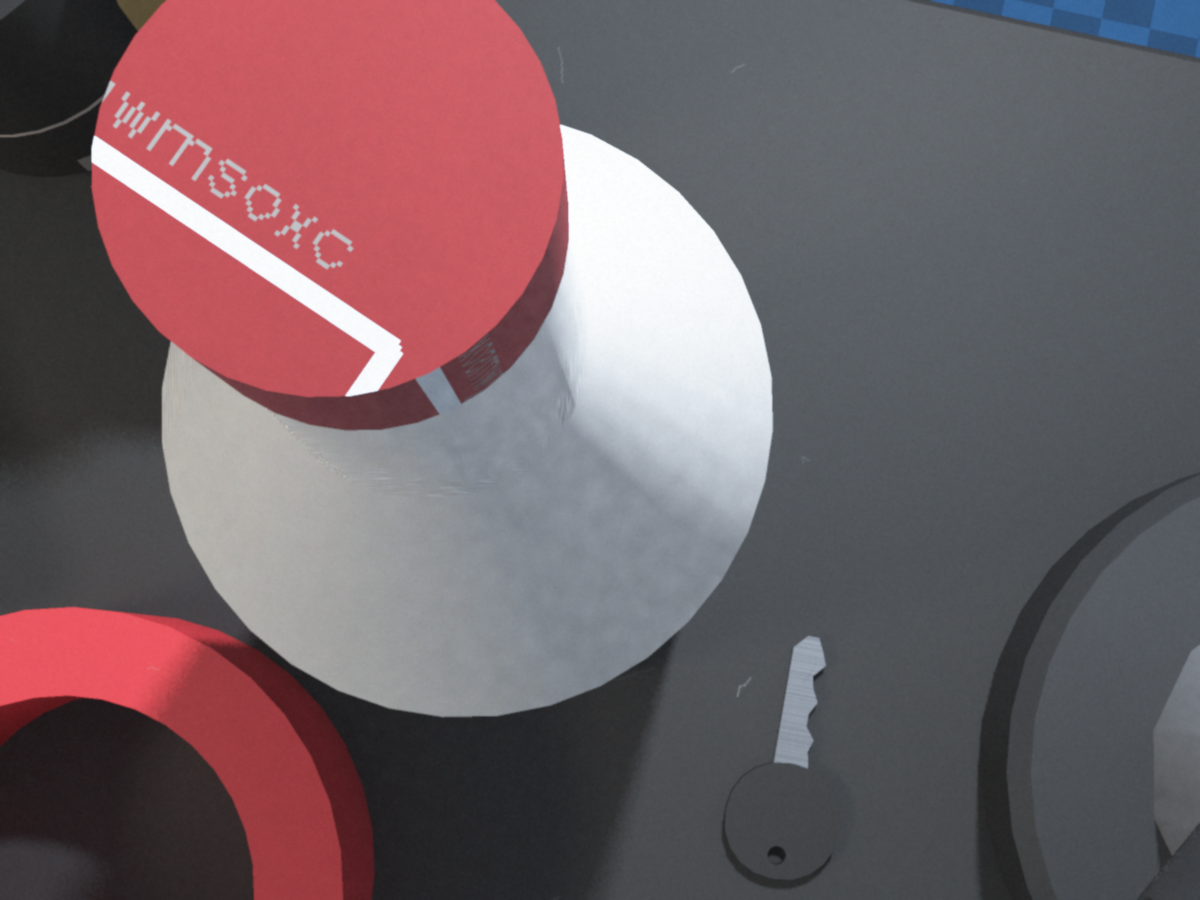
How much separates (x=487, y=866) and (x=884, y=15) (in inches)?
8.32

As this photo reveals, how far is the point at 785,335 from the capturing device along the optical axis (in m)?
0.423

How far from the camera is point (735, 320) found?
22.6 cm

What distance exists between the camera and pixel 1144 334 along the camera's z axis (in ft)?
1.386

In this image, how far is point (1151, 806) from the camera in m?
0.376

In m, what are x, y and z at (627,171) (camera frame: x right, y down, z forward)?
(0.003, -0.034, 0.228)

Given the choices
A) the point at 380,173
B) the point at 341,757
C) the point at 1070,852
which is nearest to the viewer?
the point at 380,173

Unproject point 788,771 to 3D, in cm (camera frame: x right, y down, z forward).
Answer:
(4.1, 7.0, 40.8)

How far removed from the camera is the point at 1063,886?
37.4cm

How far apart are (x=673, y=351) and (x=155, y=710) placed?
0.651ft

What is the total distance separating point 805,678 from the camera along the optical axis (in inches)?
16.19

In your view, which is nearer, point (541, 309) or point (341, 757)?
point (541, 309)

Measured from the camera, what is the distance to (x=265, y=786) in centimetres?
36.5

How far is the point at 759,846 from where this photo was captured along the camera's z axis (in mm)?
407

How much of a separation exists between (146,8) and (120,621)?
120mm

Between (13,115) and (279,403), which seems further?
(13,115)

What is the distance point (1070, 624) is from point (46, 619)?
8.02 inches

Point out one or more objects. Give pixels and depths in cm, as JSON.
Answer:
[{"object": "key", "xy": [786, 788], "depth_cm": 40.8}]
